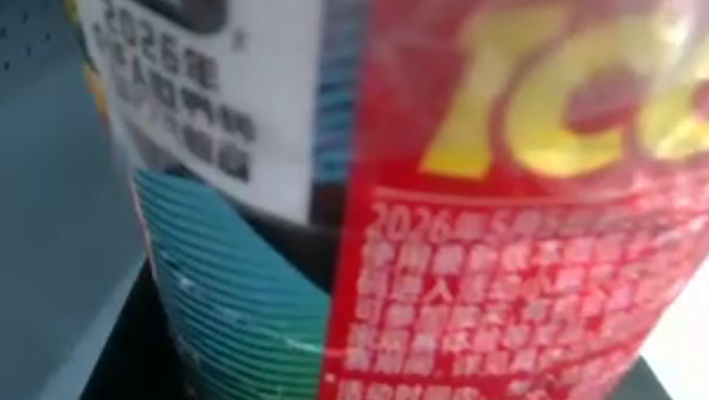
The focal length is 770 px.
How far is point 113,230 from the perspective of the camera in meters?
0.424

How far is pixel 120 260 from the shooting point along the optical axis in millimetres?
404

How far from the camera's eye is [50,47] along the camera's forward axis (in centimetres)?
55.7

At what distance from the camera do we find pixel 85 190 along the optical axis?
1.475ft

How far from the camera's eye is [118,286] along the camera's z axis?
0.379 m
